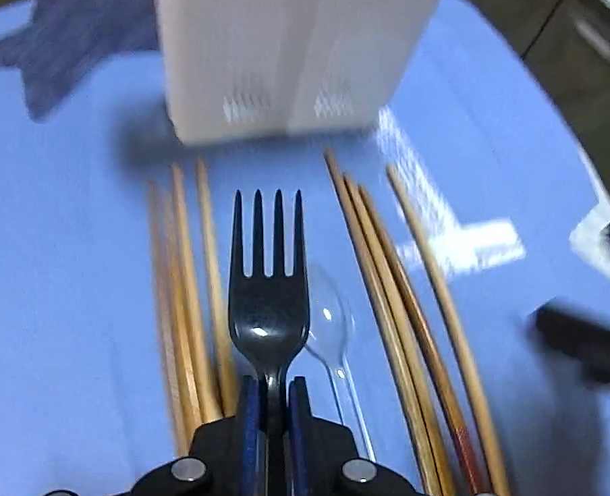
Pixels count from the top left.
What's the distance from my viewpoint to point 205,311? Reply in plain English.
The estimated depth of point 205,311 from the camera is 200 mm.
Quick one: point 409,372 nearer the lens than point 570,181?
Yes
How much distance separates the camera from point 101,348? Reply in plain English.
The distance from the camera to point 101,348 comes out to 181 mm.
